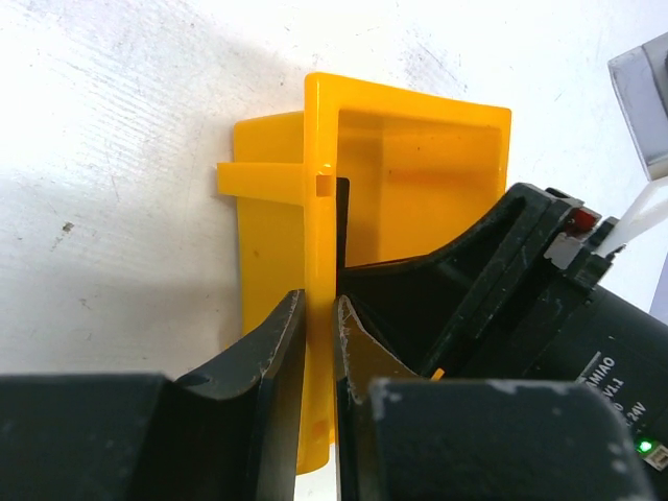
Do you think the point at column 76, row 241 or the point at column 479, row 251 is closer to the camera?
point at column 479, row 251
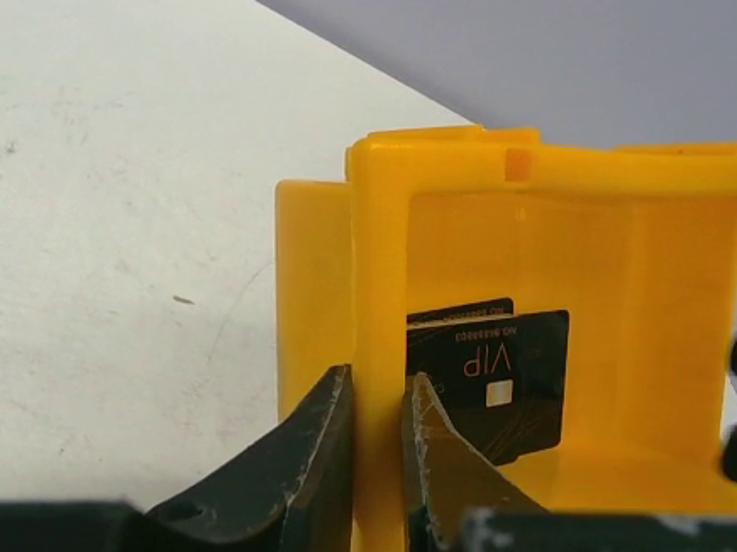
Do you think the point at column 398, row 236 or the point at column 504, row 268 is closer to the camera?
point at column 398, row 236
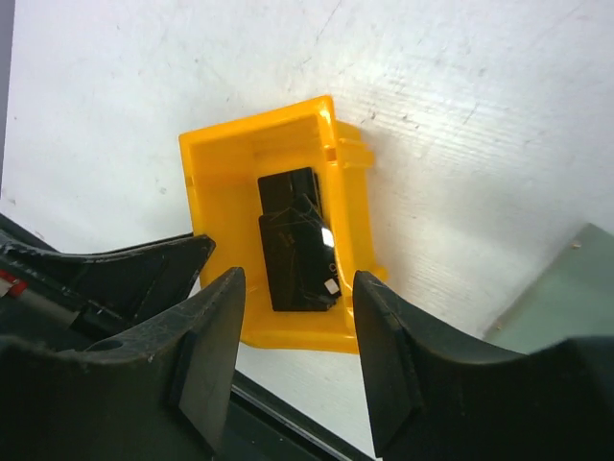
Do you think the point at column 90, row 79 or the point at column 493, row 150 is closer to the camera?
point at column 493, row 150
